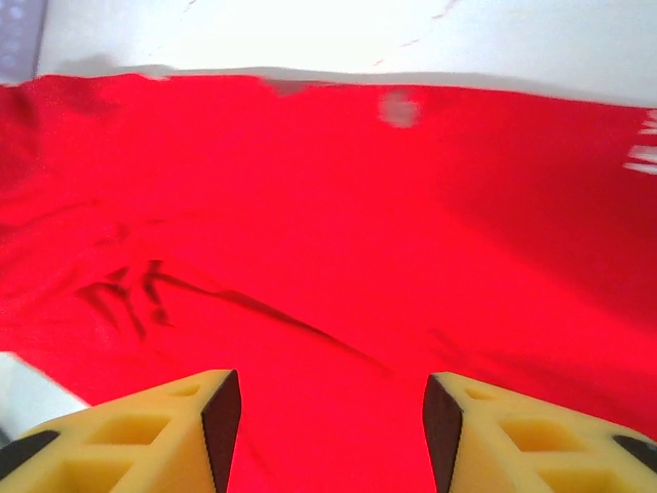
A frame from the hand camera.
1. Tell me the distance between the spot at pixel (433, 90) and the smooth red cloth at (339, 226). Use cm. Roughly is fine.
8 cm.
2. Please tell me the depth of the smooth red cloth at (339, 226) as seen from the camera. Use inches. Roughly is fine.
8 in.
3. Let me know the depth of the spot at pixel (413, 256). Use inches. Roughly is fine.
7 in.
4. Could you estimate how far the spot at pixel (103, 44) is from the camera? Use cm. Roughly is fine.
33 cm.
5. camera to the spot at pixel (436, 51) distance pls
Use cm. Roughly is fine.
18 cm.
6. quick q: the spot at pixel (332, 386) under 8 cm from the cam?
Nope.
